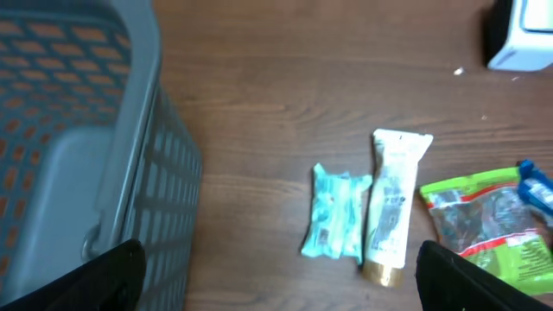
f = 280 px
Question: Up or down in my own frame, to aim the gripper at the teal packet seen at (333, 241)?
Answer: Down.

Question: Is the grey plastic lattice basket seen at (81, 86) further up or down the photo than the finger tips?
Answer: Up.

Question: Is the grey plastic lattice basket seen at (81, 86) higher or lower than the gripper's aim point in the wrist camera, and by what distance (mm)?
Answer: 8 mm up.

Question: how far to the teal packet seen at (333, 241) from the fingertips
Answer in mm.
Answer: 297 mm.

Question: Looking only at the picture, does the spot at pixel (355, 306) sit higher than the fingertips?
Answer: No.

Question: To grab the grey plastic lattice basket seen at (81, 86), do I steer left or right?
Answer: Left.

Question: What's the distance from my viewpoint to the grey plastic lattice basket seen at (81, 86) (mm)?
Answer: 299 mm.

